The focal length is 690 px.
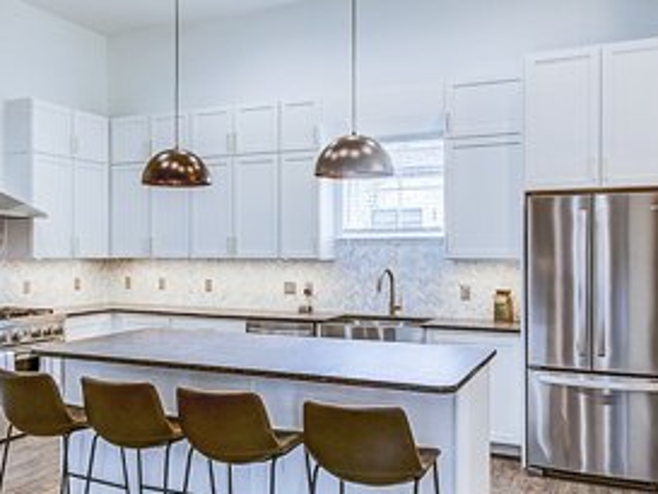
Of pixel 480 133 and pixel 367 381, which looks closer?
pixel 367 381

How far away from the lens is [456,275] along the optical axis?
218 inches

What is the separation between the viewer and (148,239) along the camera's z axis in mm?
6448

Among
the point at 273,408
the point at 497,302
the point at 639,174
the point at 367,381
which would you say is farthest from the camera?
the point at 497,302

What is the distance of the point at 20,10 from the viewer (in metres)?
6.07

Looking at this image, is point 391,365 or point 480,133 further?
point 480,133

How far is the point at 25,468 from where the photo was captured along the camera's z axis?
4507 millimetres

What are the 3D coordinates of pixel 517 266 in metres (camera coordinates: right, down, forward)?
(1.43, 0.15, 5.35)

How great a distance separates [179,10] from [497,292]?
3.84 m

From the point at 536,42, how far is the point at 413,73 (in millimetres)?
969

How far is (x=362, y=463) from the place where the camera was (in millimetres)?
2599

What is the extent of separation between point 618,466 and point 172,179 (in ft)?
10.5

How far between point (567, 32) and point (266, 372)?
3.76m

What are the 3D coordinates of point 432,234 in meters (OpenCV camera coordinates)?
(0.83, -0.09, 5.62)

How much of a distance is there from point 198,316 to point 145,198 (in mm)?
1389

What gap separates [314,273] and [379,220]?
2.44ft

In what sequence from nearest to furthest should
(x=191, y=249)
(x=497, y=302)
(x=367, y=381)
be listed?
(x=367, y=381)
(x=497, y=302)
(x=191, y=249)

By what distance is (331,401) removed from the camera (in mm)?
3127

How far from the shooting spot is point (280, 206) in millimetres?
5841

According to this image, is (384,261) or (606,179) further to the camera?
(384,261)

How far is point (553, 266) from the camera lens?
4493mm

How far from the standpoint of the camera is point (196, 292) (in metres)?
6.62

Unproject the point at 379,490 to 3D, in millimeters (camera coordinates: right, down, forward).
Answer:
(221, 1087, 3049)
